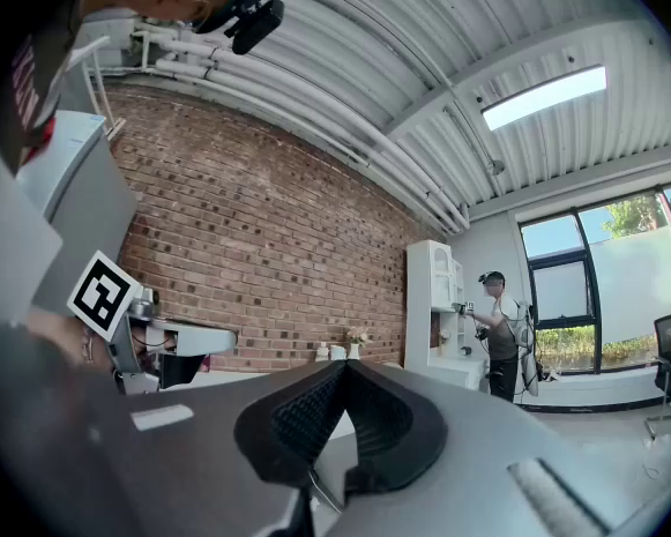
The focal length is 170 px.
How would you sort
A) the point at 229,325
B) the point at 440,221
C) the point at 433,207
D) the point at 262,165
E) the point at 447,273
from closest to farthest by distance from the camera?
the point at 229,325, the point at 262,165, the point at 447,273, the point at 433,207, the point at 440,221

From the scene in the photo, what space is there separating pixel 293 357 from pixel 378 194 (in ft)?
5.542

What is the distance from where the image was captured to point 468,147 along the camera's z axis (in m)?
1.373

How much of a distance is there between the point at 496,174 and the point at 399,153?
3.275 ft

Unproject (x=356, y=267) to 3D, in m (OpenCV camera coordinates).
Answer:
(0.166, -0.010, 1.389)

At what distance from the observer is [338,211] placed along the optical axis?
55.01 inches

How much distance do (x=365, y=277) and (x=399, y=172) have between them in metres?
1.088

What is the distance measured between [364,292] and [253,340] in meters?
0.876

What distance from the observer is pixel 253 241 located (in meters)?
0.993

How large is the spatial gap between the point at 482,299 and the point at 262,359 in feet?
8.267

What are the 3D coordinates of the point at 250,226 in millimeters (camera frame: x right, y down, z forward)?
(-517, -252, 996)

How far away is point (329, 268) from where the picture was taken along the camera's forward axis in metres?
1.251

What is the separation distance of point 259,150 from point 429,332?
1.951 m

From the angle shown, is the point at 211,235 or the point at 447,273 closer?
the point at 211,235

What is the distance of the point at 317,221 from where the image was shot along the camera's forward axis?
4.144ft

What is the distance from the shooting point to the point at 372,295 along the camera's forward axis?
1430 millimetres

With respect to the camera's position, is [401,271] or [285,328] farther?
[401,271]

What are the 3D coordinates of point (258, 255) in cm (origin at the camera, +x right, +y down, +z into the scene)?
(-45.9, -7.6, 99.6)

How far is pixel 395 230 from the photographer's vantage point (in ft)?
5.855

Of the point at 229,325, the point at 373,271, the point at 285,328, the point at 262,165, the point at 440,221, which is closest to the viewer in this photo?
the point at 229,325

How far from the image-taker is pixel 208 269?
0.832 metres

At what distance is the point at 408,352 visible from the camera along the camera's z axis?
1.406m
